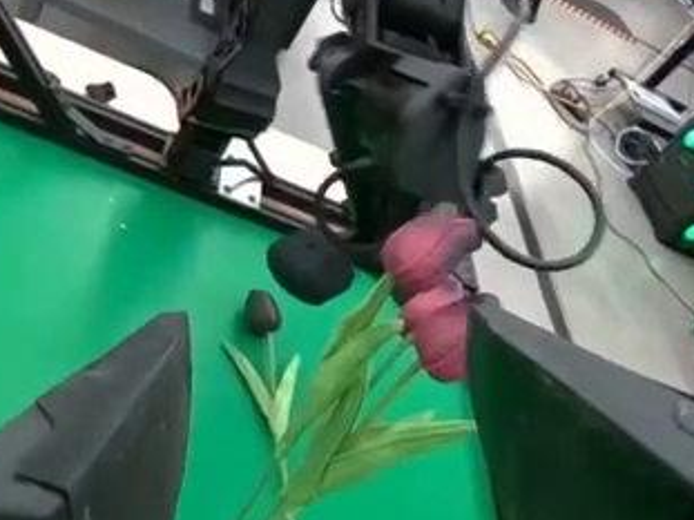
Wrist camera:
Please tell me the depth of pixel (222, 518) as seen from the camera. about 57.0 centimetres
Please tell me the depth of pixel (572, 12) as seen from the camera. about 519.5 centimetres
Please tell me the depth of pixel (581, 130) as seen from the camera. about 385.4 centimetres
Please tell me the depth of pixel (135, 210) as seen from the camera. about 72.9 centimetres
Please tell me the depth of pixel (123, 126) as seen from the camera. about 77.1 centimetres
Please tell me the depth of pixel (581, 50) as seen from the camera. about 470.9 centimetres
